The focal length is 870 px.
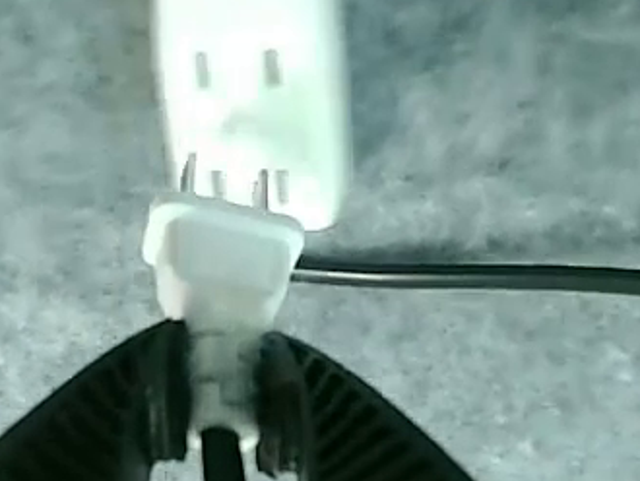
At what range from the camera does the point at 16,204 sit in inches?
7.35

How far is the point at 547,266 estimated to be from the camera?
16.9 centimetres

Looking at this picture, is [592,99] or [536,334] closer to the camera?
[592,99]

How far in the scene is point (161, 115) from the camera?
17.1 centimetres

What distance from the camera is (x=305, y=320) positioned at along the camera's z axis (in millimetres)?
190

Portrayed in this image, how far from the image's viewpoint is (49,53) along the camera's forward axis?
168 mm

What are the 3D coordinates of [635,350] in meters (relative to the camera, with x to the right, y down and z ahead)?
(0.063, 0.022, 0.181)

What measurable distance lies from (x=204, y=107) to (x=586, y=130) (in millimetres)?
69

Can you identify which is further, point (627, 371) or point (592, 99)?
point (627, 371)

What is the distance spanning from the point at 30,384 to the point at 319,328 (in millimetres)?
75

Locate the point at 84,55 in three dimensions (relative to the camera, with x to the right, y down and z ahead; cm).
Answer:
(-4.6, -3.6, 16.7)

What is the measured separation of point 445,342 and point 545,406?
26 millimetres

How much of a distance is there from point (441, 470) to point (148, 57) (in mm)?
101

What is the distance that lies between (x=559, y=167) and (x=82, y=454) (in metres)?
0.103

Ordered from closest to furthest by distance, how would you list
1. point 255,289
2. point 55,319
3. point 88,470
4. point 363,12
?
1. point 88,470
2. point 255,289
3. point 363,12
4. point 55,319

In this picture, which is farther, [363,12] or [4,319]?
[4,319]

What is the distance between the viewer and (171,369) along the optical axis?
0.120 metres

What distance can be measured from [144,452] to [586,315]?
102 mm

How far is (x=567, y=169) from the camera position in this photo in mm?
164

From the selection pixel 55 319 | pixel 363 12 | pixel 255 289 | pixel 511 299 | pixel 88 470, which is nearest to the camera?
pixel 88 470

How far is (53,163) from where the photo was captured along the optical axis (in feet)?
0.592

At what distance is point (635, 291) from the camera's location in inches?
6.44

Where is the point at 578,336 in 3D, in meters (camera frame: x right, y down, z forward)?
(0.052, 0.019, 0.182)
